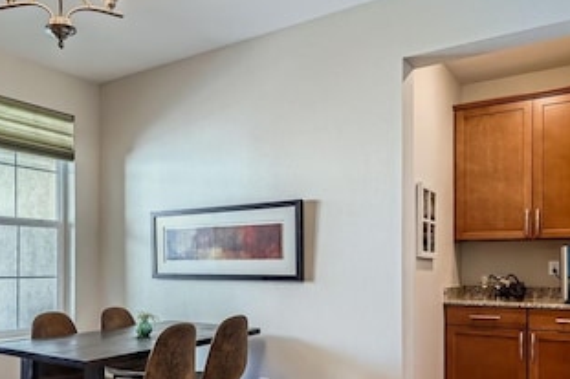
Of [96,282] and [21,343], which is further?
[96,282]

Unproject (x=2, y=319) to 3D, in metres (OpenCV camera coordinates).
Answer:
(-2.07, 0.95, 3.67)

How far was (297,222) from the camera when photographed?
3.56 meters

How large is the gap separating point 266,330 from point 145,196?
4.90 ft

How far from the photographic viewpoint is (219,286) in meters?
3.88

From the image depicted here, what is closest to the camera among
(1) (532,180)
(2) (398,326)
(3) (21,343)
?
(3) (21,343)

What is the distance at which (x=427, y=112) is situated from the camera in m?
4.33

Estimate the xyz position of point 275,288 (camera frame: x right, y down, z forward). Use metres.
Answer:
(-0.07, 0.66, 3.64)

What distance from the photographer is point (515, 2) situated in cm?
317

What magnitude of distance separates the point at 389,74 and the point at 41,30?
222cm

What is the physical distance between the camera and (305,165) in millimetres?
3643

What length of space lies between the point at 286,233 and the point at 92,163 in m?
1.96

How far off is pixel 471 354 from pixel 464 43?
2.38m

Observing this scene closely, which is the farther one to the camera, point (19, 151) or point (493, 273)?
point (493, 273)

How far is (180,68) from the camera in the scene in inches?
167

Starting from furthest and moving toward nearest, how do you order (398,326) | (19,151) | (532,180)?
(532,180) → (19,151) → (398,326)

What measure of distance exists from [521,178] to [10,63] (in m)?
4.00

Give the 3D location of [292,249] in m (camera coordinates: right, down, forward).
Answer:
(0.03, 0.40, 3.58)

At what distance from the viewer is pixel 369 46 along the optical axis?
352cm

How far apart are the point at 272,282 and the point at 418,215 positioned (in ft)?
3.59

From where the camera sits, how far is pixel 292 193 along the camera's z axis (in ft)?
12.0

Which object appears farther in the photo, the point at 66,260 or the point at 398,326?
the point at 66,260

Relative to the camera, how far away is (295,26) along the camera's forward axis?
377 centimetres
